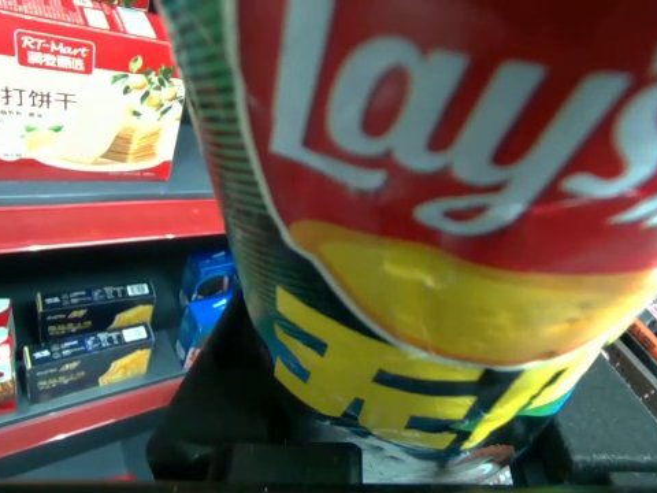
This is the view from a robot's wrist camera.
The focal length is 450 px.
[request] Which is further into the scene, the point at [136, 234] or the point at [323, 393]?
[reply] the point at [136, 234]
[request] please estimate depth for the point at [37, 380]
Round it. Say it as you would aloud.
[reply] sixty-one centimetres
[request] I want to know how far the point at [323, 393] is from the point at [121, 308]. Round it. Say it as you would aloud.
[reply] seventy-two centimetres
[request] From the camera, how far is the point at [21, 226]? Round it. Say it as you would aloud.
[reply] thirty-nine centimetres
